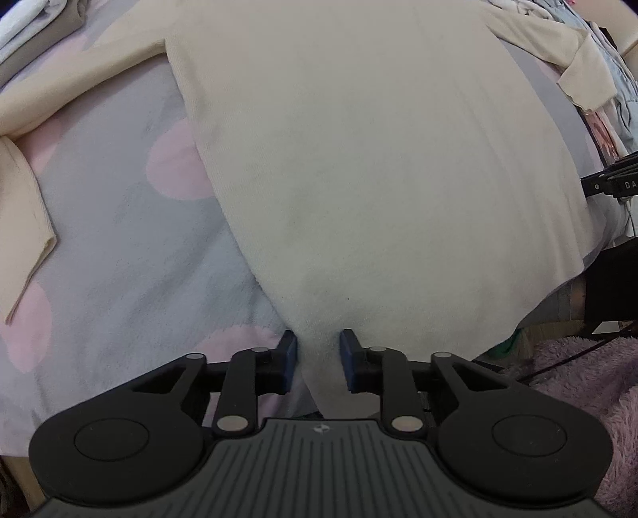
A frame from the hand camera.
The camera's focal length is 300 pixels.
How far does the camera sit from the cream sweater at pixel (379, 159)? No need to be exact.
Answer: About 182 mm.
How much is the distance from the point at (414, 39) to the cream sweater at pixel (379, 159)? No need to be exact.
Answer: About 180 mm.
Which one is deeper in the image, the point at (414, 39) or the point at (471, 305)?
Answer: The point at (414, 39).
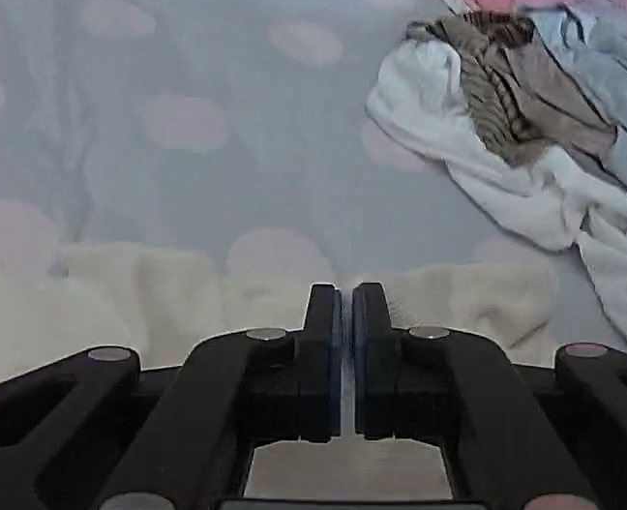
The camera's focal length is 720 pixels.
How far does the camera sit from the cream garment at pixel (116, 297)? No need to be exact.
Answer: About 361 mm.
How much is the distance from the cream garment at pixel (116, 297) to the point at (104, 204)? No need to be exact.
Answer: About 65 mm.
Which one is deeper in the image, the point at (302, 39) or the point at (533, 410)?
Answer: The point at (302, 39).
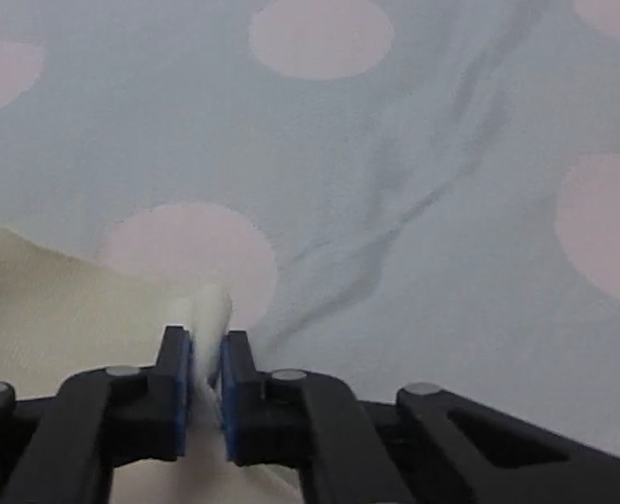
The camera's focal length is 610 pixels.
How far does the camera sit from the point at (52, 3)? No need to be exact.
Answer: About 329 mm.
How much is the distance from the point at (52, 3) to the bed at pixel (383, 54)? No need to be exact.
Answer: About 205 mm.
Which one is deeper in the image, the point at (18, 327) or the point at (597, 112)?
Answer: The point at (597, 112).
